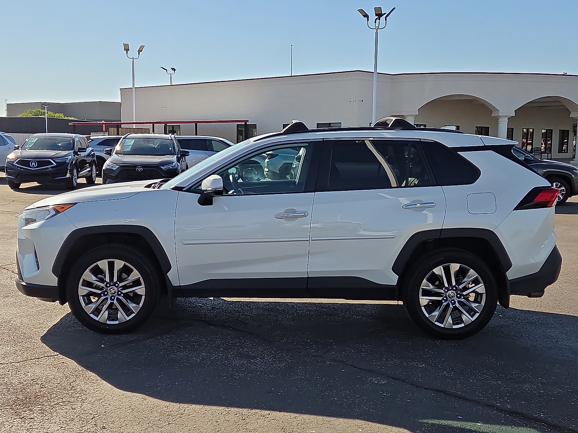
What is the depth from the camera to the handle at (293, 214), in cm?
573.7
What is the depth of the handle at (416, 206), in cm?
574.4
